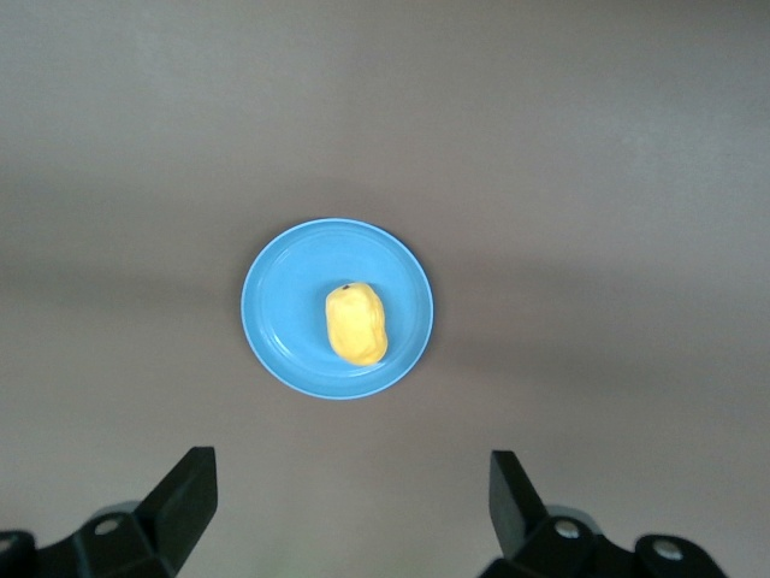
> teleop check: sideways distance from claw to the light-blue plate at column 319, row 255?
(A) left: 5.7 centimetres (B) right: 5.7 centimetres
(A)
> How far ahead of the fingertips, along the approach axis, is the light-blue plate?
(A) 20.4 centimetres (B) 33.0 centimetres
(B)
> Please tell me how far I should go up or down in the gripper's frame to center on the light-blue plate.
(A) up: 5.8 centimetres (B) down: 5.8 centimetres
(A)
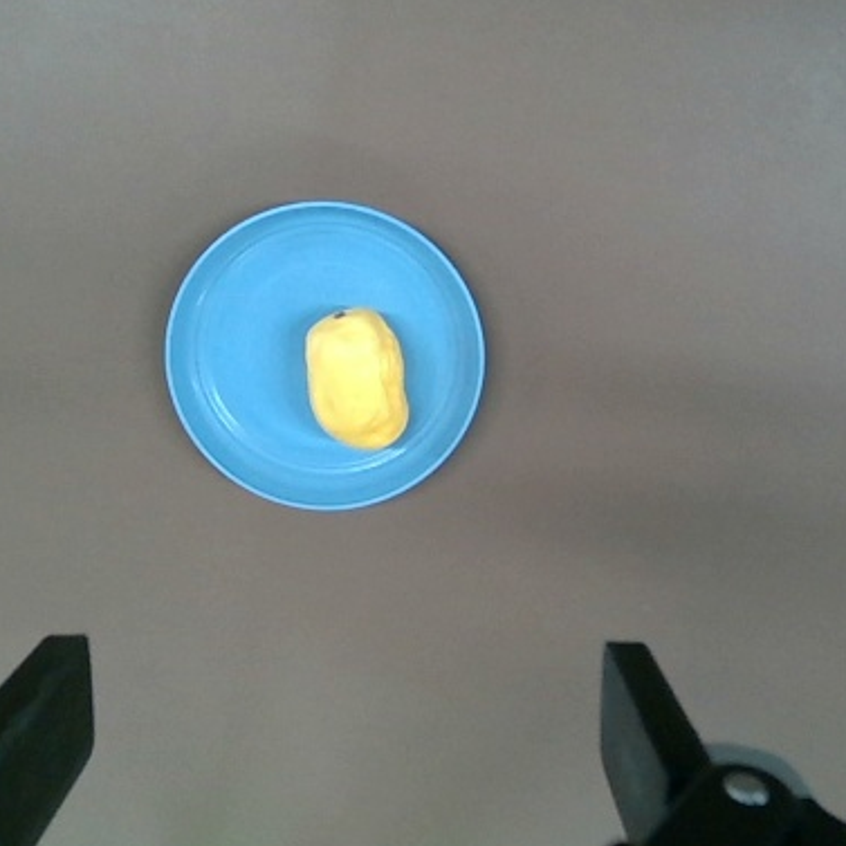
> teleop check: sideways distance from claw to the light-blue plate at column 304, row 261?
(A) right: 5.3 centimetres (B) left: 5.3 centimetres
(B)
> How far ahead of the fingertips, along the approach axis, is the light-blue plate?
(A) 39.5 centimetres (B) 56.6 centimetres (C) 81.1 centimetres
(A)
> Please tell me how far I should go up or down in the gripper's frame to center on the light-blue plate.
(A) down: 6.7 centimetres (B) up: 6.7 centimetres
(B)
